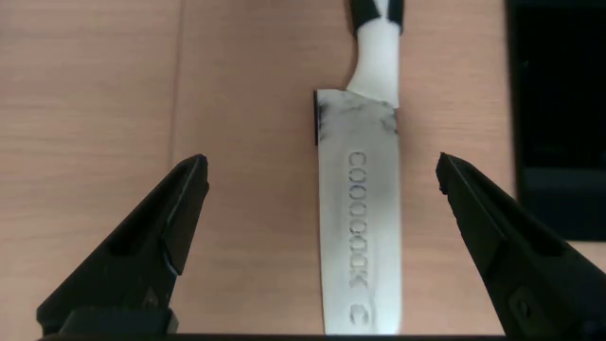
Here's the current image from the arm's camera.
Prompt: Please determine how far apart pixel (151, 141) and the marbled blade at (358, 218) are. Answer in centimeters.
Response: Straight-line distance, pixel (151, 141) to the marbled blade at (358, 218): 13.5 centimeters.

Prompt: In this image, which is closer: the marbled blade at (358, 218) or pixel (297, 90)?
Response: Weighing the marbled blade at (358, 218) against pixel (297, 90) for camera distance, the nearer is the marbled blade at (358, 218).

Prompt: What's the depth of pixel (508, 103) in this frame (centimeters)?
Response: The camera sees pixel (508, 103) at a depth of 19.2 centimeters.

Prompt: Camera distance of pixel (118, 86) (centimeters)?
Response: The distance from the camera to pixel (118, 86) is 19.9 centimeters.

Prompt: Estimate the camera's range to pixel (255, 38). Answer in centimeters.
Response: From the lens, pixel (255, 38) is about 20.3 centimeters away.

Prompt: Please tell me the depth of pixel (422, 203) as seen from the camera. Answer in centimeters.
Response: The depth of pixel (422, 203) is 18.4 centimeters.

